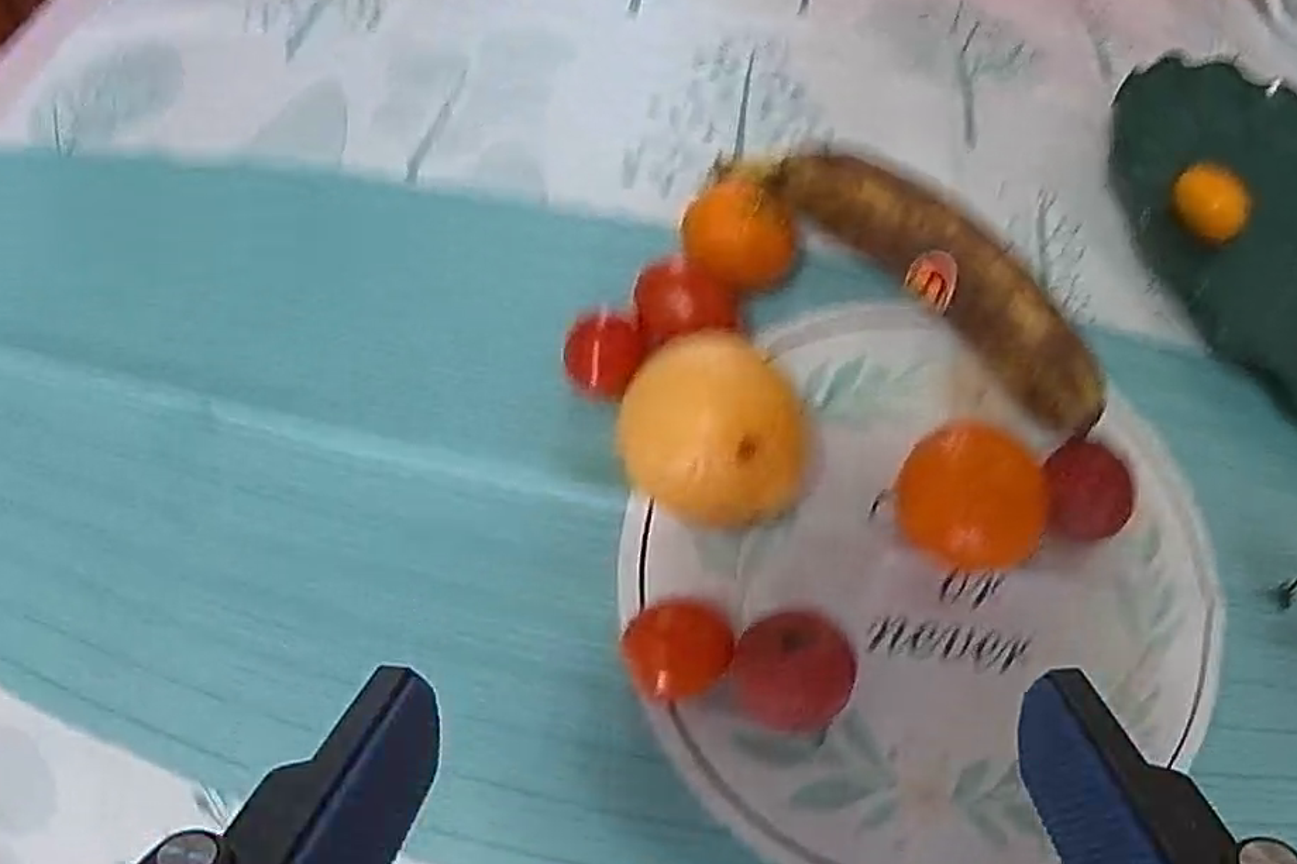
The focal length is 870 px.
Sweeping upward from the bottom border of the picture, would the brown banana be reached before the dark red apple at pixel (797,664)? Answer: No
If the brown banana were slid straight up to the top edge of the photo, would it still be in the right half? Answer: Yes
